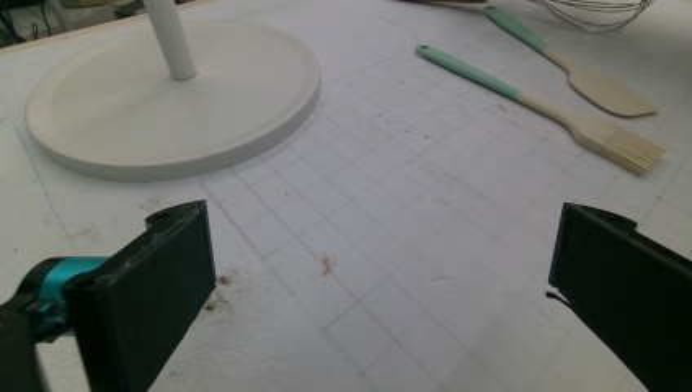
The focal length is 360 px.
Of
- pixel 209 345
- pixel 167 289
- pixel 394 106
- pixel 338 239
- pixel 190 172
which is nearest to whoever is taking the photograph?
pixel 167 289

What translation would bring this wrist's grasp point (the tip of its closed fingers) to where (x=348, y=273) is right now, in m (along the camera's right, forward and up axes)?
(-0.008, 0.058, -0.030)

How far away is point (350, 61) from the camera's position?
12.38 inches

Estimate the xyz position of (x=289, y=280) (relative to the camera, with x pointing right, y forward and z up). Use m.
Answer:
(-0.027, 0.169, -0.040)

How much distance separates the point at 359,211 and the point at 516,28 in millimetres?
286

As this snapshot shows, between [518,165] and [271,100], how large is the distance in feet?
0.563

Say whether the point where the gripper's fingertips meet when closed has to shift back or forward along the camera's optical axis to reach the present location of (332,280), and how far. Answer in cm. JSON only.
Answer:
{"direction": "forward", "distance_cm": 5.6}

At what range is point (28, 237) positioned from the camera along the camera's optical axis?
0.183 metres

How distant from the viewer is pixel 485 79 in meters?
0.285

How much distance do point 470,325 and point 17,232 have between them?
0.763ft

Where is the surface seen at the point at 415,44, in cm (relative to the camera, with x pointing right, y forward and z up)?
(6.6, 33.7, 14.4)

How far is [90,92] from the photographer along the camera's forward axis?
255 mm

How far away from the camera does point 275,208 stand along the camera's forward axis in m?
0.198

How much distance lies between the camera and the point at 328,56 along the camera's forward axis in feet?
1.050

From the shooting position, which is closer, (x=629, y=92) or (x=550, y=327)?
(x=550, y=327)

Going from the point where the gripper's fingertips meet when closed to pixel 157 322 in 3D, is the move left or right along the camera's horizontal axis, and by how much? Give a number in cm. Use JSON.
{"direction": "left", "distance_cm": 4.6}

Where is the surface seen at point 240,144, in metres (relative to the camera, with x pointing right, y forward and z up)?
(-0.065, 0.218, 0.031)

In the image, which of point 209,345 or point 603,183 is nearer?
point 209,345

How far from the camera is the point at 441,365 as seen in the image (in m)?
0.144

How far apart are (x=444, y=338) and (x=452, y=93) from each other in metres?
0.197

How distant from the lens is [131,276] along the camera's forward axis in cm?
6.0

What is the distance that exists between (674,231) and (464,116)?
0.138m

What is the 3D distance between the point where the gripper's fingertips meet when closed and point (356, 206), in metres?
0.087

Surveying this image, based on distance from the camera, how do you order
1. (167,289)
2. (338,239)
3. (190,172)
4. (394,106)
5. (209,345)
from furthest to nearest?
(394,106)
(190,172)
(338,239)
(209,345)
(167,289)

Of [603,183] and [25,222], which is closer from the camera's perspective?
[25,222]

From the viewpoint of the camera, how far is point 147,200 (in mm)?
201

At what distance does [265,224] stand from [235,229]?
0.051 feet
